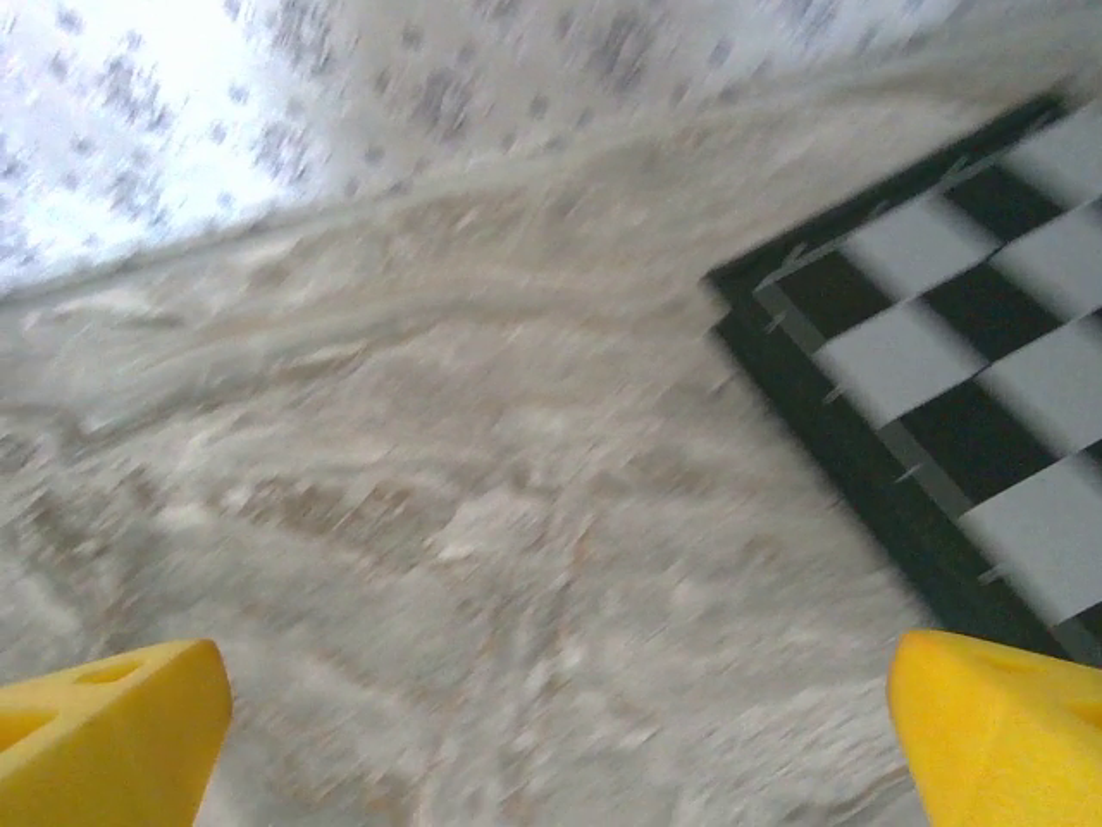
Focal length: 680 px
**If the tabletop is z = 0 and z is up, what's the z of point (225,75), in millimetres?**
It's 96 mm up.

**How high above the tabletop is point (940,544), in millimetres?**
Its height is 41 mm.

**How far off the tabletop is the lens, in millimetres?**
It's 276 mm up.

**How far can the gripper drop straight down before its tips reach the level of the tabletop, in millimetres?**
The tips are 180 mm up.

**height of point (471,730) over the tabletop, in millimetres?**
Its height is 0 mm.

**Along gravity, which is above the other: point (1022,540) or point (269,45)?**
It's point (269,45).

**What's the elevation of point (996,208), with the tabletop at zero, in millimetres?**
It's 42 mm up.

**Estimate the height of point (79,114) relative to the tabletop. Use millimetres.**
It's 101 mm up.

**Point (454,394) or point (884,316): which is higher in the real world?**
It's point (884,316).

